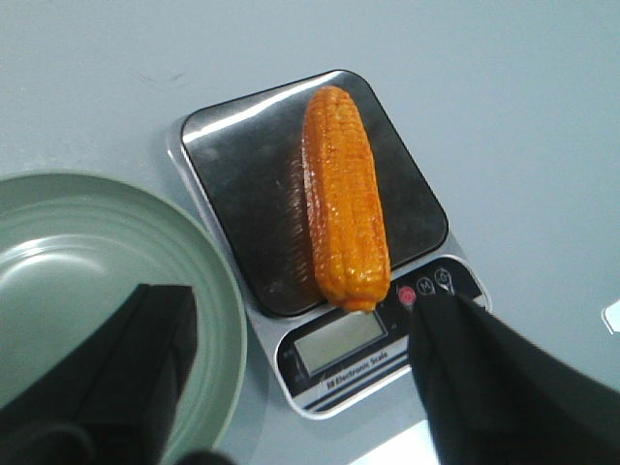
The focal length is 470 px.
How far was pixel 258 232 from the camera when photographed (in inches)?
10.84

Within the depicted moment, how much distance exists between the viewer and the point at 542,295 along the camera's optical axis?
346 millimetres

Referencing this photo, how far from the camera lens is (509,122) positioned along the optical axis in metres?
0.402

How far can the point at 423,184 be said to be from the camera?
31.5 cm

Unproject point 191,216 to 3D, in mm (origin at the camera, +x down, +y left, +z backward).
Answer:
(4, 77, -305)

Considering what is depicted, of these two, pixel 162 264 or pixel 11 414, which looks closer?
pixel 11 414

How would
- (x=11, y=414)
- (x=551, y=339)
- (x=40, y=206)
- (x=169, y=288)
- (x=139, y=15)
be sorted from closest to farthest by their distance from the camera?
(x=11, y=414), (x=169, y=288), (x=40, y=206), (x=551, y=339), (x=139, y=15)

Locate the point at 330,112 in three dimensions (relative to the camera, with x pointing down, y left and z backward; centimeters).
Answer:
(-5.7, -1.2, -27.4)

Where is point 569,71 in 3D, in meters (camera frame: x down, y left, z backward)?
(-0.129, -0.238, -0.441)

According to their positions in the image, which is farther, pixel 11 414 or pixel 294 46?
pixel 294 46

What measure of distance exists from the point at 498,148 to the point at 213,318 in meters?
0.263

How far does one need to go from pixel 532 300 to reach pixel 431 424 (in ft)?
0.924

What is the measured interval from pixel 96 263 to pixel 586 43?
18.60 inches

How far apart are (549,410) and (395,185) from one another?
0.244 metres

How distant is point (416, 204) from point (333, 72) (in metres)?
0.109

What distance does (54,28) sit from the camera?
1.112 ft

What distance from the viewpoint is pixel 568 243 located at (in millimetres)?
369

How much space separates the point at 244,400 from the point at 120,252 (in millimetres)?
113

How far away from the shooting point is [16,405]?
0.239ft

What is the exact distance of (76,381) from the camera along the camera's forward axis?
0.078 meters

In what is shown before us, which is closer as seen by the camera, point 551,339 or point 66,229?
point 66,229

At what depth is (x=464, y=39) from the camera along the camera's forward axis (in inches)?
16.80

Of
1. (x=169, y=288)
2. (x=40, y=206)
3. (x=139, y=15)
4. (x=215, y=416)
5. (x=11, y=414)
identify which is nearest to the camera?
(x=11, y=414)
